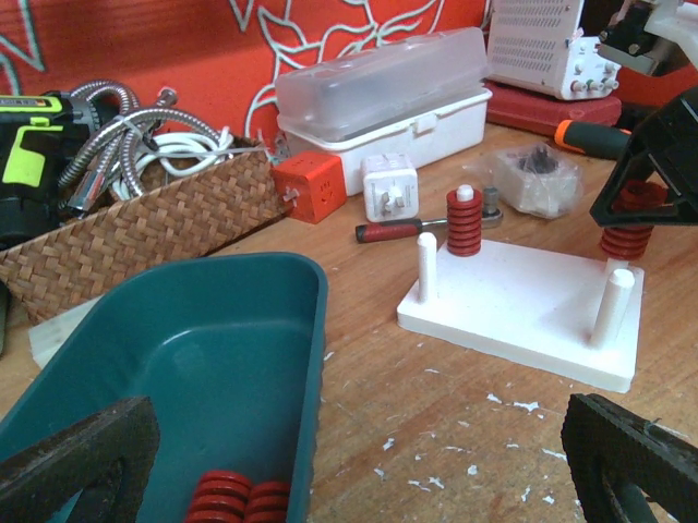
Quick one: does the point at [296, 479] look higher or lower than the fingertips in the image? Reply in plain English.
In the image, the point at [296, 479] appears lower than the fingertips.

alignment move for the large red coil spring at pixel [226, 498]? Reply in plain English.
Centering the claw on the large red coil spring at pixel [226, 498] means moving it 6.5 centimetres to the left and 12.0 centimetres down.

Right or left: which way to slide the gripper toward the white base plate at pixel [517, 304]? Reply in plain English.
To reach the white base plate at pixel [517, 304], the hand has to go right.

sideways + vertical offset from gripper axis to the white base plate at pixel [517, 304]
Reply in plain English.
To line the gripper up with the white base plate at pixel [517, 304] in its own frame, it should move 11.6 centimetres to the right and 8.9 centimetres down.

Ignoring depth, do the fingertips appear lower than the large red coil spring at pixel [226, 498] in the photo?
No.

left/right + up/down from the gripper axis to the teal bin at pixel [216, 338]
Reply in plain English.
The alignment correction needed for the teal bin at pixel [216, 338] in the gripper's own frame is 11.5 centimetres to the left and 12.7 centimetres down.

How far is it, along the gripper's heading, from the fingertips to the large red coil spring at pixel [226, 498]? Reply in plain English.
The gripper's remaining advance to be level with the large red coil spring at pixel [226, 498] is 6.5 centimetres.

